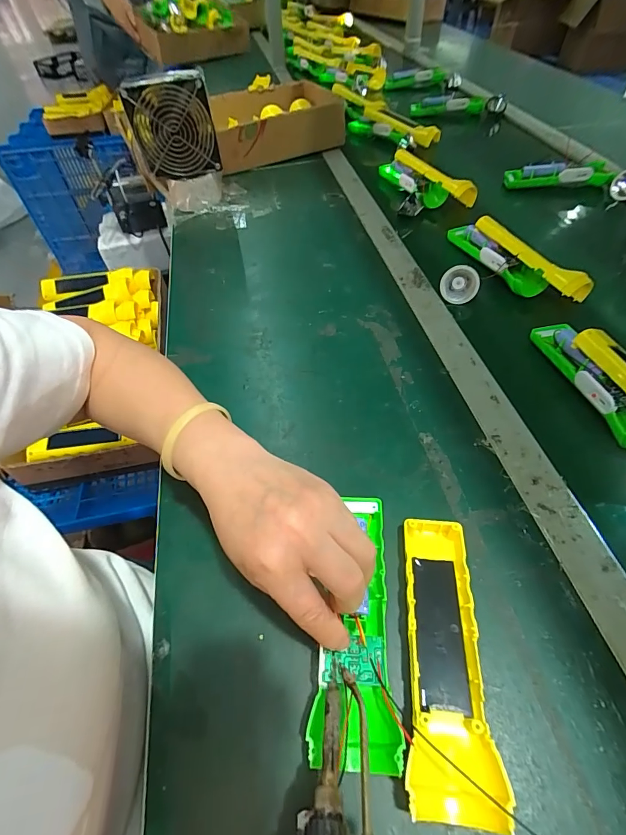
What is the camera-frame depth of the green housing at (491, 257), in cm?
52.1
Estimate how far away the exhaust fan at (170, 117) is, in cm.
60.2
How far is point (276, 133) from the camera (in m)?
0.773
